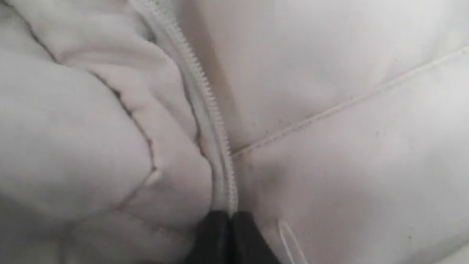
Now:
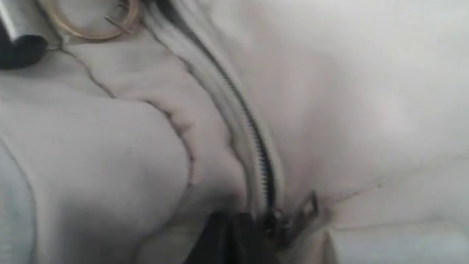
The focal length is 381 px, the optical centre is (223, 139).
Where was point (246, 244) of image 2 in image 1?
on the gripper
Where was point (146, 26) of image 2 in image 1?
out of view
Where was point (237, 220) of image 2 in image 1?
on the gripper
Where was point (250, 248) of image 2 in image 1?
on the gripper
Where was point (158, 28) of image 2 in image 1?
out of view
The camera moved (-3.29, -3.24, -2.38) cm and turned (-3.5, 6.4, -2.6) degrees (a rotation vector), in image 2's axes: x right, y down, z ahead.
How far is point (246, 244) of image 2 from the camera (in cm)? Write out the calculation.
Match in image 1: it moves with the camera, so can't triangulate
Depth by eye ≈ 9.4 cm
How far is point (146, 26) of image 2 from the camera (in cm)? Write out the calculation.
Match in image 1: out of view, so can't triangulate
Depth by eye ≈ 14.9 cm
